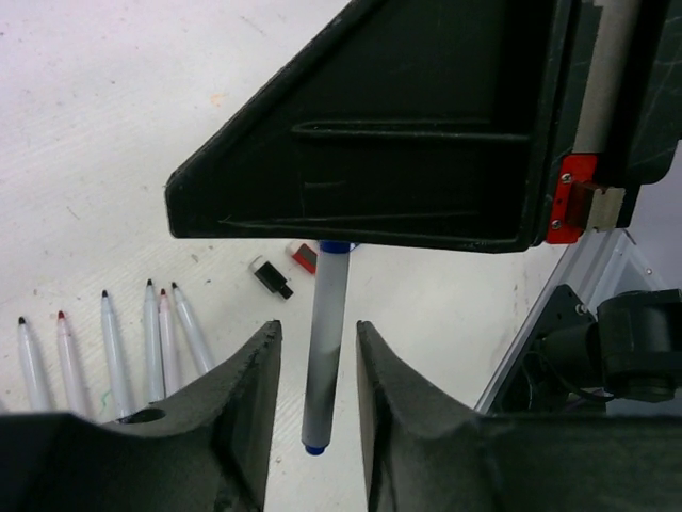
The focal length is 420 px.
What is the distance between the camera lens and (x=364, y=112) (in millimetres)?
87

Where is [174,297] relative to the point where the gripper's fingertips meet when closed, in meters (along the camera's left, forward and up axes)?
(0.117, 0.150, -0.003)

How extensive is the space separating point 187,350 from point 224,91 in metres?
0.229

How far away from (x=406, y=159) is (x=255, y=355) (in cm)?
6.0

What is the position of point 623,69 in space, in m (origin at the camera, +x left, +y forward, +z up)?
(-0.052, 0.078, 0.036)

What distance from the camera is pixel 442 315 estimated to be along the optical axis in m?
0.411

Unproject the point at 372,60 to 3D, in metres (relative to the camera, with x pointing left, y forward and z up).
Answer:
(-0.005, 0.084, 0.040)

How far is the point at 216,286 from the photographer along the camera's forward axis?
0.316 m

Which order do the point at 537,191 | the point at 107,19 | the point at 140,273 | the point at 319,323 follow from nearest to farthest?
the point at 537,191 → the point at 319,323 → the point at 140,273 → the point at 107,19

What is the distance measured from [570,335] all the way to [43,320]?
44.2 cm

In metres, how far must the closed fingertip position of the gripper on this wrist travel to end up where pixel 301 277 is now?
0.205

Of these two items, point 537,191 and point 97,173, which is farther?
point 97,173

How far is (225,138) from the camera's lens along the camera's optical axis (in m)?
0.087

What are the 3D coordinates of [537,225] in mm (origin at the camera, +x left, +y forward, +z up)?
(-41, 89, 7)

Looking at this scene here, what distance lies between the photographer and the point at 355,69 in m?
0.084

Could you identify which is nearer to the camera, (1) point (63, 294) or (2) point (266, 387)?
(2) point (266, 387)

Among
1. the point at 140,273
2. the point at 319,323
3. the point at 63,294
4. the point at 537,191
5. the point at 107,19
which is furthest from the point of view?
the point at 107,19

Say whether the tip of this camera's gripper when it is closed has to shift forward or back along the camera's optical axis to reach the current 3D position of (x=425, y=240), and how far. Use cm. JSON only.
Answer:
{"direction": "back", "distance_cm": 5.4}

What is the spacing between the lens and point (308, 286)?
1.154ft

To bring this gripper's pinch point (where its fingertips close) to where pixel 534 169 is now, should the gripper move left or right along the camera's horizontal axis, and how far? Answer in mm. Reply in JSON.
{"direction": "right", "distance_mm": 45}

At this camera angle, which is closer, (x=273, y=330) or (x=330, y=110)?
(x=330, y=110)

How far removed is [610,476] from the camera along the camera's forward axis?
3.1 cm

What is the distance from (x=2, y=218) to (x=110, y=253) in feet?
0.213

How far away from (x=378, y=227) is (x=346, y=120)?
0.025 metres

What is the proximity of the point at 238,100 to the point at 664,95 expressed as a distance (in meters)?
0.357

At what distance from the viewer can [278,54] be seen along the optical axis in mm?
414

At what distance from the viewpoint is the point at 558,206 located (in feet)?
0.287
